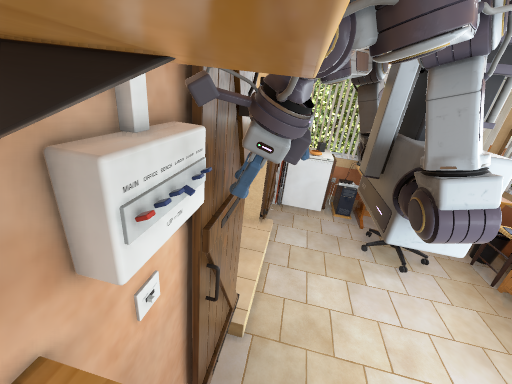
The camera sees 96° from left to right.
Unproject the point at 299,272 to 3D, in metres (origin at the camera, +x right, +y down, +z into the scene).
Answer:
(0.432, 0.799, 2.295)

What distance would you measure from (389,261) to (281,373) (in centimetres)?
181.7

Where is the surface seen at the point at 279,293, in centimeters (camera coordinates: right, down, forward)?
(20.6, 89.1, 202.9)

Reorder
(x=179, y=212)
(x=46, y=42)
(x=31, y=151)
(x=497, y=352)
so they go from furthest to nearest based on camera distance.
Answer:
(x=497, y=352) > (x=179, y=212) > (x=31, y=151) > (x=46, y=42)

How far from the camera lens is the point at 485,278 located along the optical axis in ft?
8.305

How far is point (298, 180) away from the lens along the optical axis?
3.365 meters

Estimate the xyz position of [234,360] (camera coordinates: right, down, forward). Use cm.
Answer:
(-13.9, 108.9, 149.3)

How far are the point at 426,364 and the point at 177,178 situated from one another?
2.160 m

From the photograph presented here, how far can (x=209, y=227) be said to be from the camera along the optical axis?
2.338 ft

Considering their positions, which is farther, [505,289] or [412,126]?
[505,289]

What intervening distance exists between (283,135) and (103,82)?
0.159 meters

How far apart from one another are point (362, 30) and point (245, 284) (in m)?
1.958

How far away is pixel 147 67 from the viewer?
0.326ft

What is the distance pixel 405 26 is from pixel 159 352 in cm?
90.6

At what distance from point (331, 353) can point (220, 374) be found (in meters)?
0.765

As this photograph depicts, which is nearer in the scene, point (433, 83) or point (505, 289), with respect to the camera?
point (433, 83)

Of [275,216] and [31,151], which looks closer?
[31,151]

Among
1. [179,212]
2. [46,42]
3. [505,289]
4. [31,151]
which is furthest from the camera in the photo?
[505,289]

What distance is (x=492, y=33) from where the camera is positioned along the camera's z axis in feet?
0.857

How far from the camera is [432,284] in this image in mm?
2350

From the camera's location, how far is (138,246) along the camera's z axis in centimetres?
35.8

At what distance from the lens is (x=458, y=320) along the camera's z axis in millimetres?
1978

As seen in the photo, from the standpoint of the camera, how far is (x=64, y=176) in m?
0.280
